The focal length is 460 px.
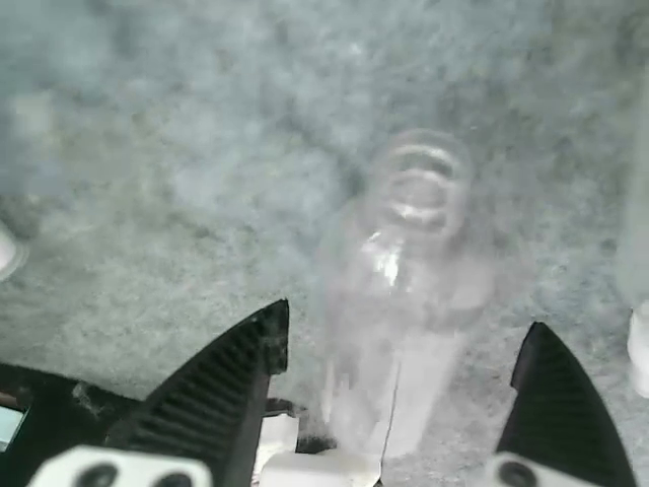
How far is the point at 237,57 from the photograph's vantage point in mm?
110

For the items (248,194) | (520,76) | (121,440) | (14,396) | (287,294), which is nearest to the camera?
(121,440)

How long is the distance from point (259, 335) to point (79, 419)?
152mm

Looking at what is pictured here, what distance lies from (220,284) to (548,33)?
12.3 cm

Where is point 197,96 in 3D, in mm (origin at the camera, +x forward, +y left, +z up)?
(117, 35, 38)

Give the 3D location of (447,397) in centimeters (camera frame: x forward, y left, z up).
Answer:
(20.7, -5.1, -6.9)

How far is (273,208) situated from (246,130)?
0.085 ft

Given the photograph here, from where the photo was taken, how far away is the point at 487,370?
19.0 centimetres

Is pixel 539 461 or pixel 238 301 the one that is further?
pixel 238 301

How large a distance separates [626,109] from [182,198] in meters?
0.122

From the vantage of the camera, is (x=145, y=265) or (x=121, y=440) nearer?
(x=121, y=440)

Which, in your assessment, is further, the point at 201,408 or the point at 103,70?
the point at 103,70

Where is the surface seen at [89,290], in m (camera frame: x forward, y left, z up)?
(0.168, 0.089, -0.017)

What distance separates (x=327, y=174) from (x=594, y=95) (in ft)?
0.229

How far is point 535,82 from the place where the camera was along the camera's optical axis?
0.110 meters

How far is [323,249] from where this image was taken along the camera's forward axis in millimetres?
148

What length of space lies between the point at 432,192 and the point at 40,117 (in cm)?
10.8

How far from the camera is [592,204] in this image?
0.432ft

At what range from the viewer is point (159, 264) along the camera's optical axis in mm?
157

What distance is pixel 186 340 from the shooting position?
186mm

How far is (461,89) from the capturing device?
11.2cm

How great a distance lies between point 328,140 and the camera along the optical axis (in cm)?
12.3

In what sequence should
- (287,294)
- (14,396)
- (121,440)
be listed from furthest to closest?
(14,396)
(287,294)
(121,440)
